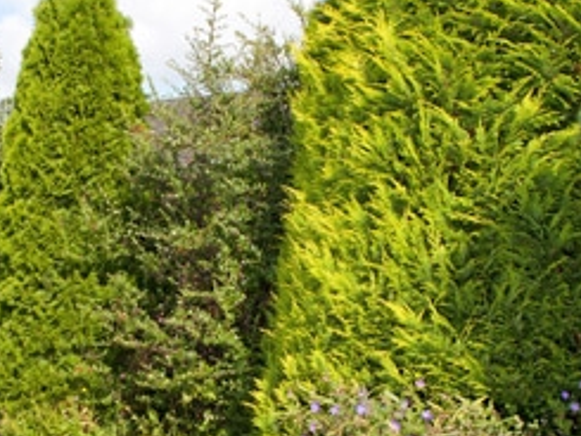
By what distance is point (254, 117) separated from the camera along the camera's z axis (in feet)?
27.0

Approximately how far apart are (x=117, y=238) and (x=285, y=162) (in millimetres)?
1530

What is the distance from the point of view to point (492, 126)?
5.60 meters

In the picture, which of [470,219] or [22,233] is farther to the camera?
[22,233]

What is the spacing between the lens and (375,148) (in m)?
5.81

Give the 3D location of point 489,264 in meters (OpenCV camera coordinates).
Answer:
(1.08, 0.25, 5.52)

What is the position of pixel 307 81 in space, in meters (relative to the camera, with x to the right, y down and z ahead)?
(0.11, -0.86, 6.61)

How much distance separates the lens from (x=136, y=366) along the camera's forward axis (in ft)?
28.3

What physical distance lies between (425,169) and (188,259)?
3.17 metres

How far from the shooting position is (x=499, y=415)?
559 centimetres

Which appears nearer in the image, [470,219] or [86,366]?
[470,219]

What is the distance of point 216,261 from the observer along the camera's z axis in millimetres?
8134

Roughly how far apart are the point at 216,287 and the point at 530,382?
313 cm

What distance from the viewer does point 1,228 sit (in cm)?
906

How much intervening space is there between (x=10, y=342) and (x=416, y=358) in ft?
14.7

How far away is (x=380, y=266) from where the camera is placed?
18.8 ft

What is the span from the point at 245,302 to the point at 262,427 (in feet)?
6.15

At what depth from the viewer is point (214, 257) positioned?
8.29 metres

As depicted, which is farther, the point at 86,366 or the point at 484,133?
the point at 86,366

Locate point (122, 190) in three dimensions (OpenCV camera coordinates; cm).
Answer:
(-142, -22, 887)

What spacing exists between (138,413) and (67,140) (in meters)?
2.38
